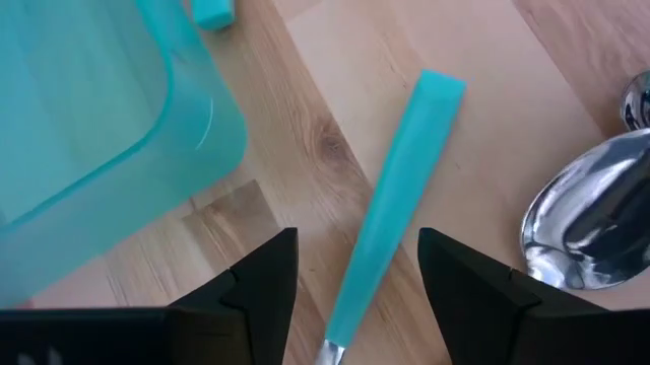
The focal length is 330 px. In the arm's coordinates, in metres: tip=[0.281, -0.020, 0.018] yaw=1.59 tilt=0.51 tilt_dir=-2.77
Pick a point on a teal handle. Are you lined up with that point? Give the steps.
Teal handle: pixel (434, 104)
Spot straight below the gripper: (364, 240)
Error right in the picture: about 0.028 m
Error up in the picture: about 0.051 m
Picture right, in the arm's axes = (cos(yaw), sin(yaw)) = (cos(1.59), sin(1.59)) = (-0.019, 1.000)
Picture up, in the arm's axes = (-sin(yaw), cos(yaw)) = (-1.000, -0.019)
Move = error right * picture right + error up * picture up = 0.028 * (-0.019, 1.000) + 0.051 * (-1.000, -0.019) = (-0.052, 0.027) m
Target = tip + move = (0.281, -0.020) + (-0.052, 0.027) = (0.229, 0.007) m
Length of the move = sqrt((-0.052)^2 + 0.027^2) = 0.059 m
Lined up (within 0.02 m)? 0.059 >= 0.02, so no
